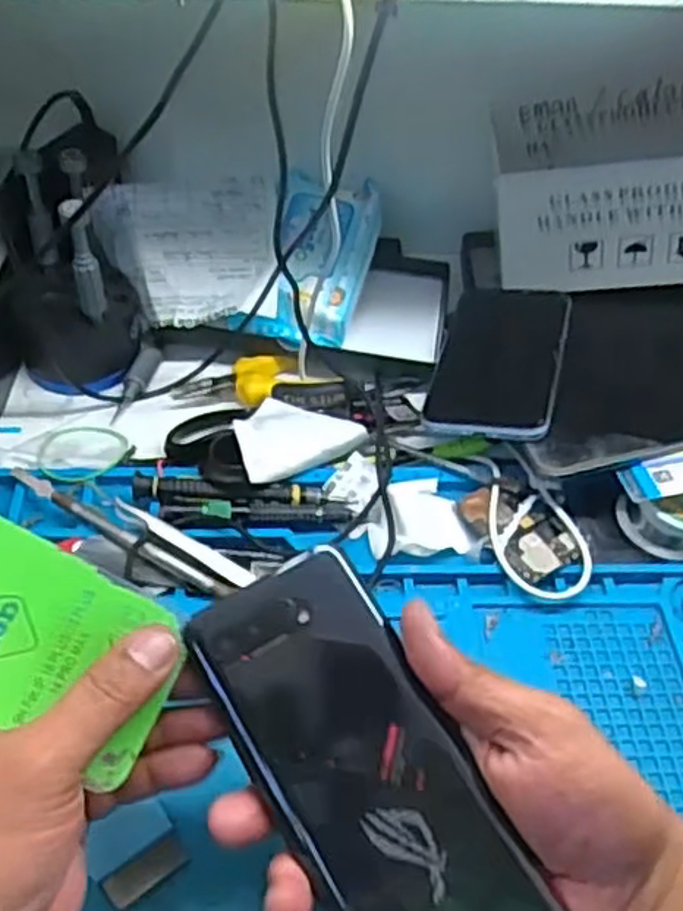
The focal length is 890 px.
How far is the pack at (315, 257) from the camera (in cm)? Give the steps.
Edge pixels: (370, 179), (324, 347)
Real size ≈ 11.8 cm
Size in the image = √((370 - 324)² + (347 - 179)²) = 174 px
Depth = focal length × real size / size in the image = 890 × 11.8 / 174 = 60.4 cm
